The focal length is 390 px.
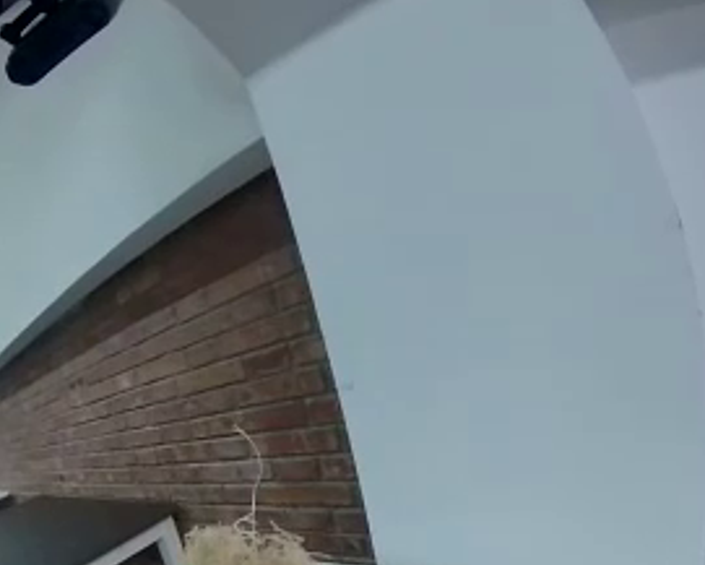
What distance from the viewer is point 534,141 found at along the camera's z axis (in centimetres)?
39.7

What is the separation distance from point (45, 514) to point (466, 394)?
1.47 metres

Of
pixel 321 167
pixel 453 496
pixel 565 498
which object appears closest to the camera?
pixel 565 498

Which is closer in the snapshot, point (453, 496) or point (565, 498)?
point (565, 498)

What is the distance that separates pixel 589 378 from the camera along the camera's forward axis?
367 millimetres

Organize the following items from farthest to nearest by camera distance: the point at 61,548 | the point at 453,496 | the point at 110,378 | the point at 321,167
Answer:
the point at 110,378, the point at 61,548, the point at 321,167, the point at 453,496

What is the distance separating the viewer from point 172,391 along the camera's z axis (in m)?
0.88

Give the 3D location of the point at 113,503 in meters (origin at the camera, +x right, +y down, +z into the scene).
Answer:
(-0.770, 0.691, 0.972)

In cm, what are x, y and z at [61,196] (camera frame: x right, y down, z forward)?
(-71.2, -26.3, 85.3)

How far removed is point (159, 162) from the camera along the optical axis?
2.277 feet

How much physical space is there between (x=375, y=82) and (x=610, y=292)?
331mm

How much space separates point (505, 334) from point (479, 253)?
3.36 inches

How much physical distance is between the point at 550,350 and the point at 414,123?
273 millimetres

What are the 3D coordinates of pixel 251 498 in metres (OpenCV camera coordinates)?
(-0.221, 0.486, 0.777)

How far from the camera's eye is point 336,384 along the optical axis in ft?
1.60

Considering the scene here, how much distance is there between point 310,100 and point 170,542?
1077mm

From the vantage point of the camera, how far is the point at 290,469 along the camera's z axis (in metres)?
0.74

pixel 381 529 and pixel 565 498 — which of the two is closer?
pixel 565 498

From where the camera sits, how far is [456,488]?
0.41 m

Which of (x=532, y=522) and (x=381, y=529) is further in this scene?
(x=381, y=529)

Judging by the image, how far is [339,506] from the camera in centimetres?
68.7

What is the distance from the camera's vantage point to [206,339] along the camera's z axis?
0.83 metres

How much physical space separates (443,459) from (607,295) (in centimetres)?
24.3
